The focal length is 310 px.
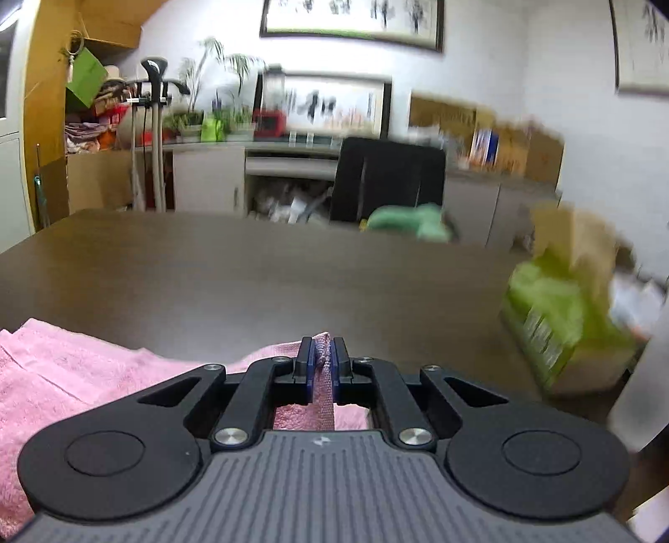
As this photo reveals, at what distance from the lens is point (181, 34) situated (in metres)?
1.570

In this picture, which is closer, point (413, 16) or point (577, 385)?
point (577, 385)

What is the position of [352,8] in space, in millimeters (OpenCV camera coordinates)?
(175, -1704, 1443)

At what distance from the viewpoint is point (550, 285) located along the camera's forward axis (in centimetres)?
23.7

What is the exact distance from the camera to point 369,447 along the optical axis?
0.056 metres

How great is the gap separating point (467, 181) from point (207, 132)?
1.326m

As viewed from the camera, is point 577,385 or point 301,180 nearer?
point 577,385

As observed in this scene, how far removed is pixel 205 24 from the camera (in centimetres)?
154.4

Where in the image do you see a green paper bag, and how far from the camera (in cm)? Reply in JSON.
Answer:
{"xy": [551, 317], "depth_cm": 20.7}

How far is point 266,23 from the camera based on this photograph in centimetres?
153.2

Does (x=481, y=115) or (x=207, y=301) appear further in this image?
(x=481, y=115)

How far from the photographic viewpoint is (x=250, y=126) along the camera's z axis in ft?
5.003

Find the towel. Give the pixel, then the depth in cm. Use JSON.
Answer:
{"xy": [84, 376], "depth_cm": 16.5}

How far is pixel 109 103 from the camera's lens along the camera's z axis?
1509 millimetres

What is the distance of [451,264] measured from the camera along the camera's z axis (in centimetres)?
40.9

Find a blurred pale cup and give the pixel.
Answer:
(644,388)

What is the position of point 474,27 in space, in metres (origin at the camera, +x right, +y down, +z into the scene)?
(0.992, -1.644, 1.386)

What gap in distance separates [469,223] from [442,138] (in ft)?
1.491

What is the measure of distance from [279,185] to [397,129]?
85.0 cm

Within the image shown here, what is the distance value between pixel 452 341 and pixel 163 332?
9.85 inches
